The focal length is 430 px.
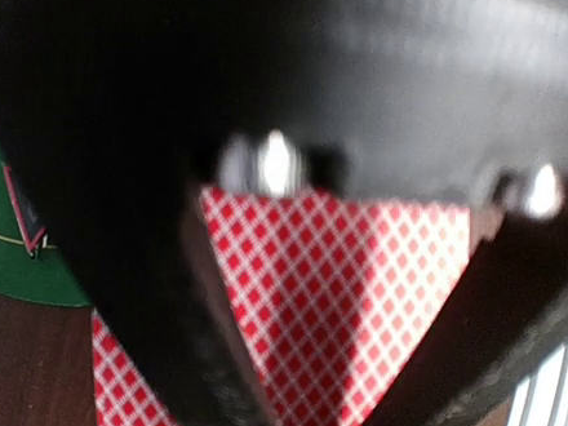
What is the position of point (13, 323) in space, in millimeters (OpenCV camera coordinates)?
(-175, 72, 239)

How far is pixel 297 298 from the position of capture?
0.071m

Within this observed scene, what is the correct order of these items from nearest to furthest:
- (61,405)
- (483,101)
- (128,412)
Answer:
(483,101), (128,412), (61,405)

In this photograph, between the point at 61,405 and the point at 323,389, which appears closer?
the point at 323,389

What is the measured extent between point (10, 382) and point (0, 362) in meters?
0.015

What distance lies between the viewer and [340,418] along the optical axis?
0.069 m

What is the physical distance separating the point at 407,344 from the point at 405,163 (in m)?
0.051

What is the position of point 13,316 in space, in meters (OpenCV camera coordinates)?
(-0.175, 0.068, 0.239)

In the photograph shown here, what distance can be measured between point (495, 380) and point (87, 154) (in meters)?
0.047

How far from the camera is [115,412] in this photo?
0.064 meters

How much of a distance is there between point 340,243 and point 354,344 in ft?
0.057

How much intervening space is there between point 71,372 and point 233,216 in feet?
0.757

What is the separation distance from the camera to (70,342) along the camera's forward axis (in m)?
0.242

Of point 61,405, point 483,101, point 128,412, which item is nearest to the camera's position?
point 483,101

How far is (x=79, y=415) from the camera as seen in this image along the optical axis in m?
0.235

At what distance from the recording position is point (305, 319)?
0.071m

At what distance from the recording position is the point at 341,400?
0.069 meters

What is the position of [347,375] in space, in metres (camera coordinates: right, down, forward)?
(0.011, 0.028, 0.070)

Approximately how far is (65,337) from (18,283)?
1.84 inches

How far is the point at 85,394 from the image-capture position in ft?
0.780

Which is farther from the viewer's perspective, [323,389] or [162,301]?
[323,389]

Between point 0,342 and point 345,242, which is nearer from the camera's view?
point 345,242

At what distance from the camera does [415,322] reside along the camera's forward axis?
7.3cm
